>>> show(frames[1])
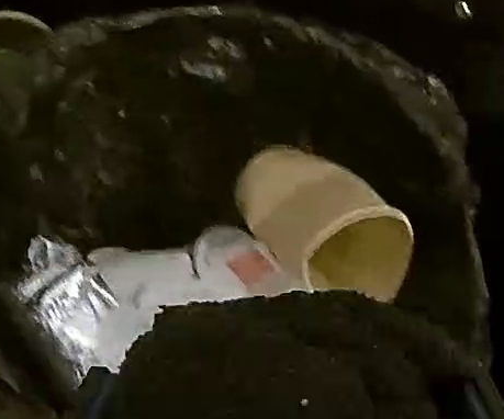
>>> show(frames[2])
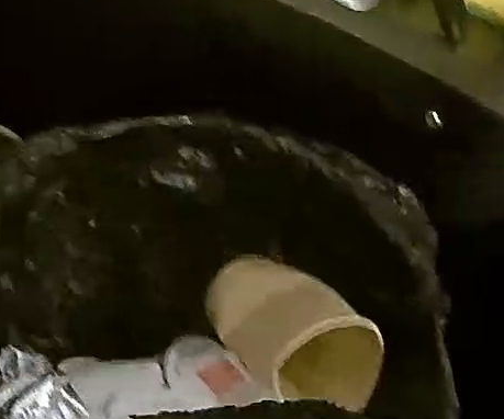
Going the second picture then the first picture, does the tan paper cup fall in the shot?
no

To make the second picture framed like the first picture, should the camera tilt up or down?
down

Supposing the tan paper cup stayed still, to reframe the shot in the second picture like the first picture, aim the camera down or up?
down

